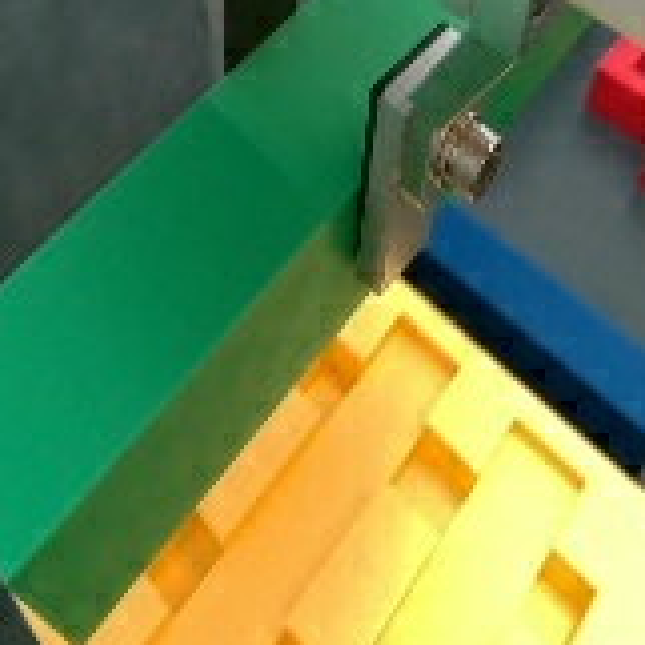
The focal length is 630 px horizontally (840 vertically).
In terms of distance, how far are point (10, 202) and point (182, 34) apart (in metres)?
0.14

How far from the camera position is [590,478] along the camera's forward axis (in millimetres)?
311

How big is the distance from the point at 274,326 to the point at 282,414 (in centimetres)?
20.4

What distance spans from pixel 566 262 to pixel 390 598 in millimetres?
243

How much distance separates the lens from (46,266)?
11.2cm

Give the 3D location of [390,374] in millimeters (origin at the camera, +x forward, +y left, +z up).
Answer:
(346, -37, -21)

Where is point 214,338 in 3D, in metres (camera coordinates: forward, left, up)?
(0.110, 0.019, -0.002)

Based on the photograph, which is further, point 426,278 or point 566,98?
point 566,98

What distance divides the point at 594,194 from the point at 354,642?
12.68 inches

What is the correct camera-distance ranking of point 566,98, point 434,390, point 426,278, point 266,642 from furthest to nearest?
point 566,98 > point 426,278 > point 434,390 > point 266,642

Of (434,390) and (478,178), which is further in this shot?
(434,390)

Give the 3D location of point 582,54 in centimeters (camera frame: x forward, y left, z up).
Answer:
(54.7, -22.2, 17.2)

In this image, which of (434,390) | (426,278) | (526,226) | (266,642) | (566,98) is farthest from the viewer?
(566,98)

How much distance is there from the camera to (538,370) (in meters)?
0.38

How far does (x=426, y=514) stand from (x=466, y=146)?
0.777ft

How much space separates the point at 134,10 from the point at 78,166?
0.278 feet

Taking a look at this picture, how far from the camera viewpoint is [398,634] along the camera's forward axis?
285mm

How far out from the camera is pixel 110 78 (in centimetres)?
38.4

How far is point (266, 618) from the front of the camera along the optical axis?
28.6 cm

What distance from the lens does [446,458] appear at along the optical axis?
323 mm

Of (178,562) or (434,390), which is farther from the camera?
(434,390)

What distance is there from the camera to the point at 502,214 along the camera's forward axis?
0.46m

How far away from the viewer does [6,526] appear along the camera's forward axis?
9.3 centimetres
